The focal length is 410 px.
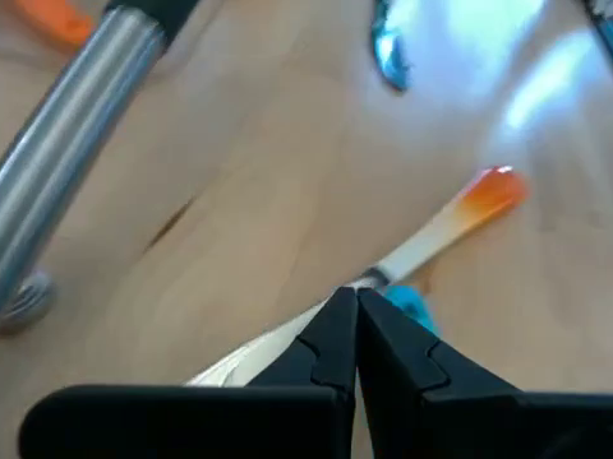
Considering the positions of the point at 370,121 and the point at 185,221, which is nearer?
the point at 185,221

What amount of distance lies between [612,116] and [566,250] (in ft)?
0.551

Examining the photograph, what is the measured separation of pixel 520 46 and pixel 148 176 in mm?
314

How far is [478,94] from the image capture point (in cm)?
25.3

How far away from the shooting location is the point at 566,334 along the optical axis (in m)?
0.147

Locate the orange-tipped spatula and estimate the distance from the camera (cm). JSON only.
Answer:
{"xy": [464, 217], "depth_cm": 16.8}

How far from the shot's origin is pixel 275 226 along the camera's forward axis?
0.487 feet

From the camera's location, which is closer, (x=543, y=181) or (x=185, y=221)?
(x=185, y=221)

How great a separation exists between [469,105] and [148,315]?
212 millimetres

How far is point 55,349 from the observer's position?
0.106 m

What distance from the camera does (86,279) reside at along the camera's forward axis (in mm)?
120

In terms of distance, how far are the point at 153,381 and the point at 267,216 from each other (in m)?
0.068

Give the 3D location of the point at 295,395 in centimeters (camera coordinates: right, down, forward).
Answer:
(-0.1, 1.4, 3.5)

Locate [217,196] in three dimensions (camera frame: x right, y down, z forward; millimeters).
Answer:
(-32, -12, 151)

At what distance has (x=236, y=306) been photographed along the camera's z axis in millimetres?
125

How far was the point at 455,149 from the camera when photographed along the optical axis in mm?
207

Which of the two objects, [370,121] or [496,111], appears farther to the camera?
[496,111]

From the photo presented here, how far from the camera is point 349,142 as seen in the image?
190 millimetres
